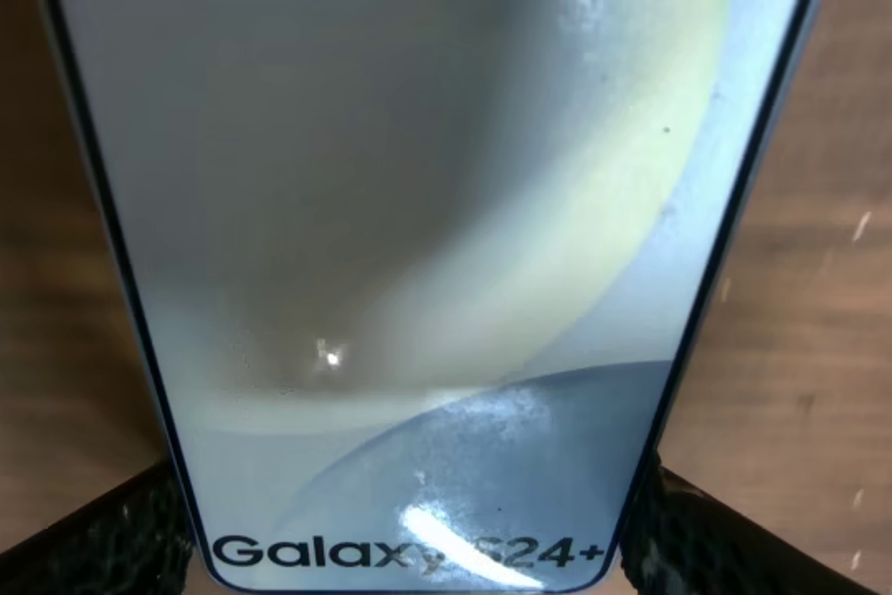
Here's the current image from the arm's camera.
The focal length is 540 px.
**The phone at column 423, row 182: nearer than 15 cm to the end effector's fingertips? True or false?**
true

